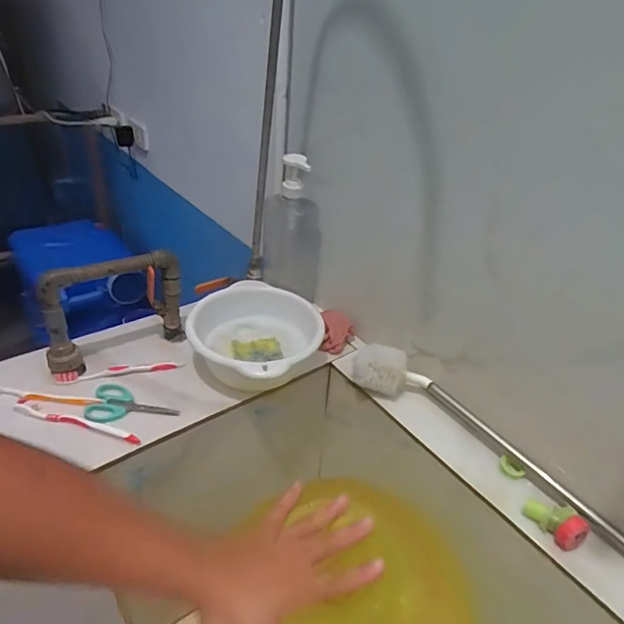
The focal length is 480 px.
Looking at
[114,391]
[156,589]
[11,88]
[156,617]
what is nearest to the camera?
[156,589]

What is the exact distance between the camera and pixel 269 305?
2.674 ft

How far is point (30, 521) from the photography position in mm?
327

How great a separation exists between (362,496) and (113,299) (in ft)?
4.08

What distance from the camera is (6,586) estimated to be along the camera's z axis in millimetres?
487

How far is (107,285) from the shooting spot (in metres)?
1.49

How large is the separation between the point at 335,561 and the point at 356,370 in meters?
0.31

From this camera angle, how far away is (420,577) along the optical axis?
0.44 m

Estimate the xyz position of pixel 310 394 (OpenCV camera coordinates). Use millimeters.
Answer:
(-2, 139, 801)

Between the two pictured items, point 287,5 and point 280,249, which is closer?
point 287,5

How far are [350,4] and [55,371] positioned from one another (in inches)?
25.66

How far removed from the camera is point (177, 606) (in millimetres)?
787

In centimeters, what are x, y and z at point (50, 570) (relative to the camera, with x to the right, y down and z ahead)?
(-18.7, 18.5, 34.1)

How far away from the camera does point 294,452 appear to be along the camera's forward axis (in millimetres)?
802

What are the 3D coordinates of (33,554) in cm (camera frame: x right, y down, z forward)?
(-19.2, 16.8, 33.0)

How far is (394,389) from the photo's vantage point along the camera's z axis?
722 millimetres

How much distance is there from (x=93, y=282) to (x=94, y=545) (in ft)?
3.99

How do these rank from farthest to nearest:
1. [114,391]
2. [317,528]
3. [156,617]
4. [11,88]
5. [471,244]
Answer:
[11,88] → [156,617] → [114,391] → [471,244] → [317,528]

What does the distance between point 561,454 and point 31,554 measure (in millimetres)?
576

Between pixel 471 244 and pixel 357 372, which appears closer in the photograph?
pixel 471 244

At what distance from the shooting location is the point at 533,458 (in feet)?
2.07

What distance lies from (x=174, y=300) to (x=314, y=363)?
24.3cm

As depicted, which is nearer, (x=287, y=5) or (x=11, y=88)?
(x=287, y=5)
